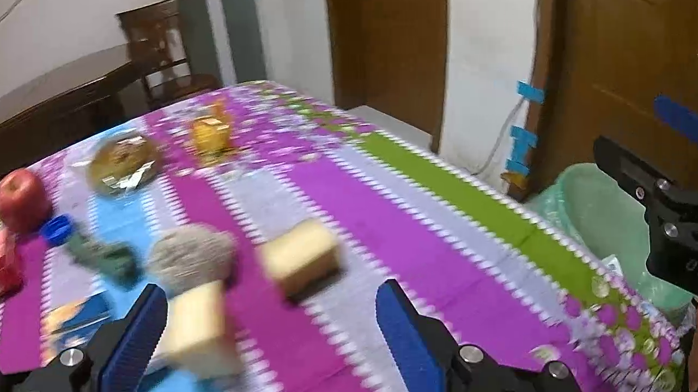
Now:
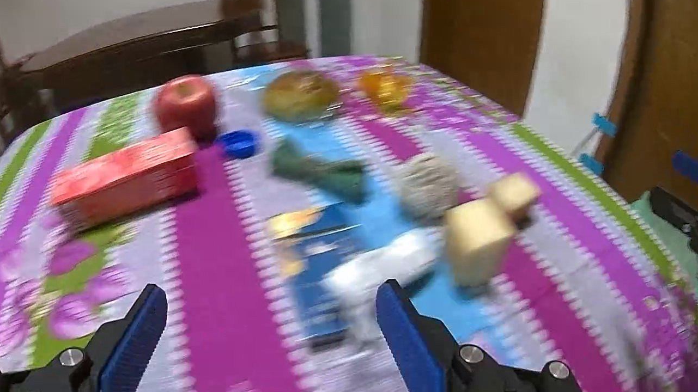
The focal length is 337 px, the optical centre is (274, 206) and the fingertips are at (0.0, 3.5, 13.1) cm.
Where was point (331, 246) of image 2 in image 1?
[83, 340]
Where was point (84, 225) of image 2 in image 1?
out of view
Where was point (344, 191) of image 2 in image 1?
[113, 276]
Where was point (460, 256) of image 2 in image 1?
[173, 354]
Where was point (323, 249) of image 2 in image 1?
[77, 342]
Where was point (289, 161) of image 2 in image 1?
[77, 248]
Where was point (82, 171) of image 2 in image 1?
out of view
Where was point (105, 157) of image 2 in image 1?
out of view
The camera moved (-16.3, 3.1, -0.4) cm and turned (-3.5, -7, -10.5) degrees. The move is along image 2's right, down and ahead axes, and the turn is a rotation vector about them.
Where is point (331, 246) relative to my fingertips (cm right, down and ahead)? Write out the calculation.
Same point in image 1: (83, 340)
Lens distortion: too large to triangulate
Depth by eye ≈ 22.1 cm
Right of the camera = (x - centre x) * depth / focal length = (331 - 274) * 22.1 / 337 = 3.7 cm
Down from the camera = (y - centre y) * depth / focal length = (246 - 206) * 22.1 / 337 = 2.6 cm
From the fingertips = (right, down, depth) - fingertips = (3.7, 2.6, 22.1) - (0.0, 3.5, 13.1) = (3.7, -0.9, 9.0) cm
Between the fingers? no
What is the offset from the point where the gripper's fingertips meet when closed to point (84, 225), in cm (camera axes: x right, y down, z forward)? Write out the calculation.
Same point in image 1: out of view, so can't triangulate
Depth by eye ≈ 26.3 cm
Right of the camera ≈ -16.7 cm
Down from the camera ≈ 1.6 cm
From the fingertips = (right, down, depth) - fingertips = (-16.7, 1.6, 26.3) - (0.0, 3.5, 13.1) = (-16.7, -1.9, 13.2) cm
Between the fingers? no
